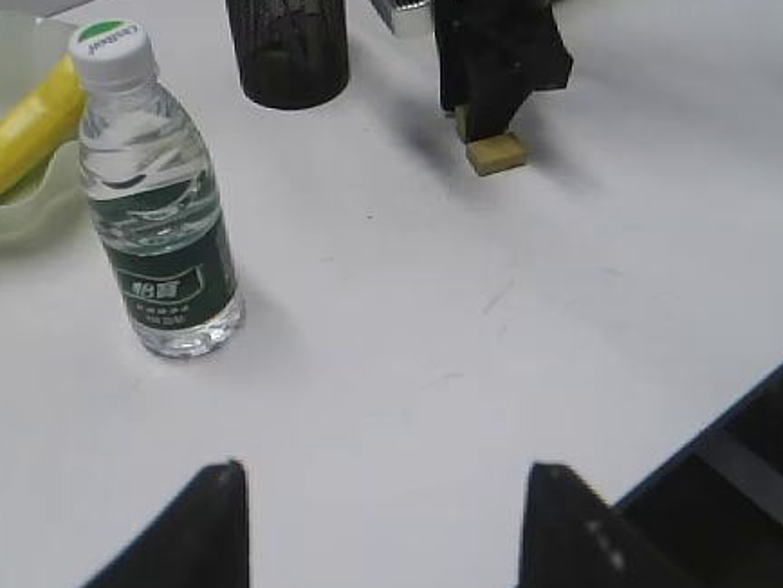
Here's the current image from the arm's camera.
Prompt: In pixel coordinates, is x of the yellow eraser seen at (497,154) minus x of the bottle seen at (148,172) negative or positive?
Response: positive

Prompt: Turn this picture upside down. Is the yellow eraser then on the left or right of the bottle seen at (148,172)?
Response: left

